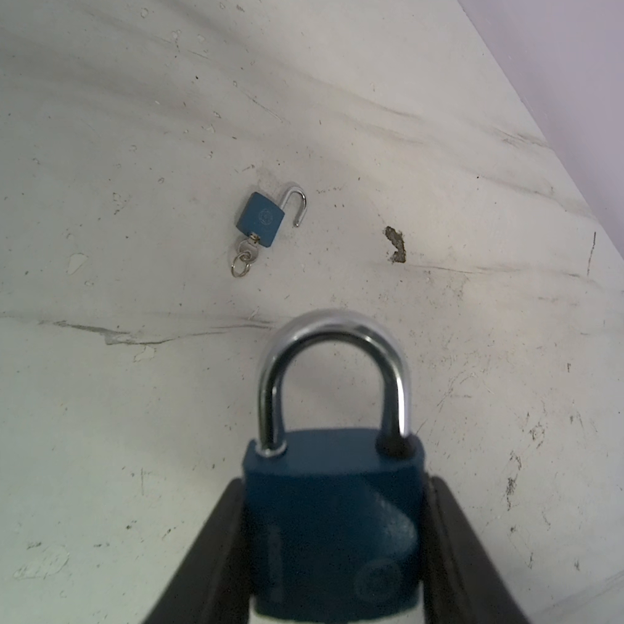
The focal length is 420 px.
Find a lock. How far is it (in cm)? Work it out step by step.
Pixel: (334, 483)
Opposite edges: (243, 464), (422, 470)
Size in pixels = sqrt((422 - 243)^2 + (470 - 464)^2) = 179 px
True size: about 3.6 cm
Distance = focal length * true size / size in pixels = 420 * 3.6 / 179 = 8.4 cm
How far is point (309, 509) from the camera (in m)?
0.080
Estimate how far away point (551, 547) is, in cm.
43.4
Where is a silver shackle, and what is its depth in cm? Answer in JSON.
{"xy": [322, 326], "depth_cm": 8.5}
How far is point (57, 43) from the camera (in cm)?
21.7
